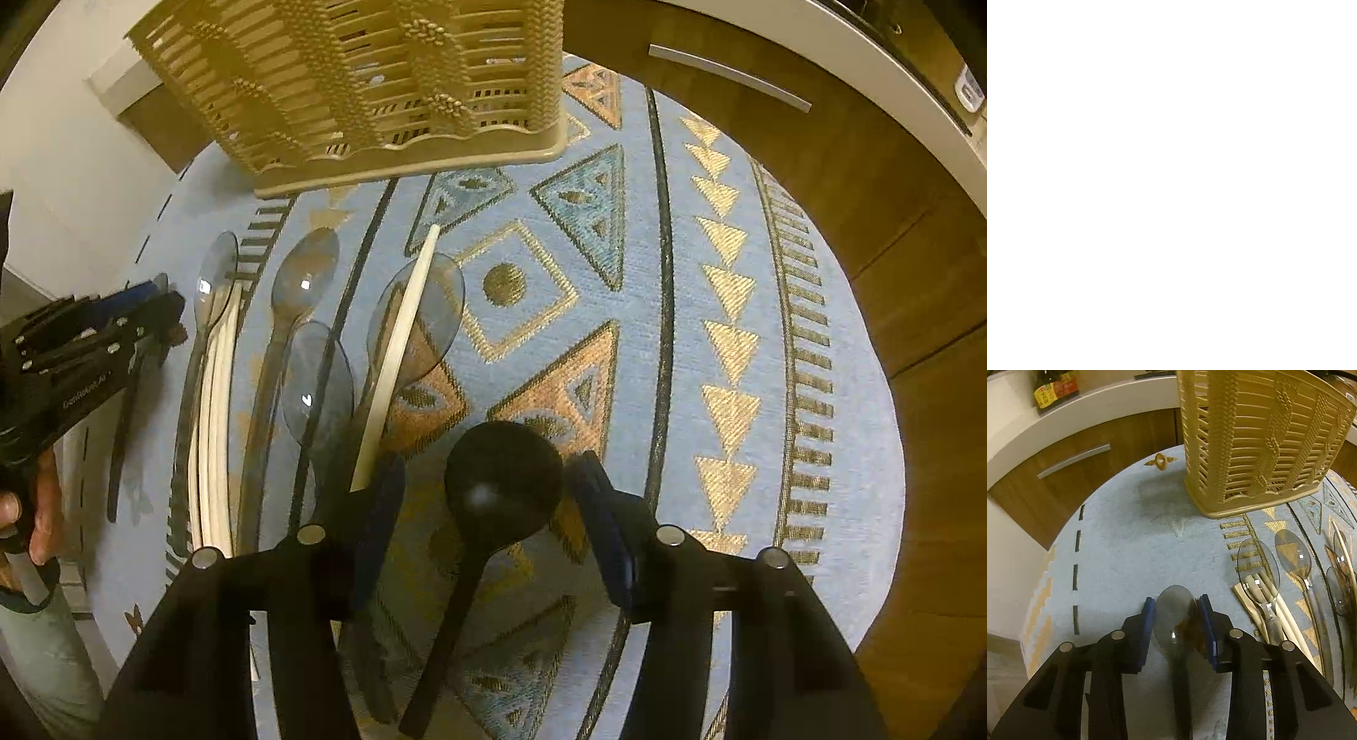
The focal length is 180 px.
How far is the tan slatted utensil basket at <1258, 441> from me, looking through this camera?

0.09 m

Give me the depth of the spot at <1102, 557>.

0.16 m

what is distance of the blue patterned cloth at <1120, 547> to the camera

0.16 m

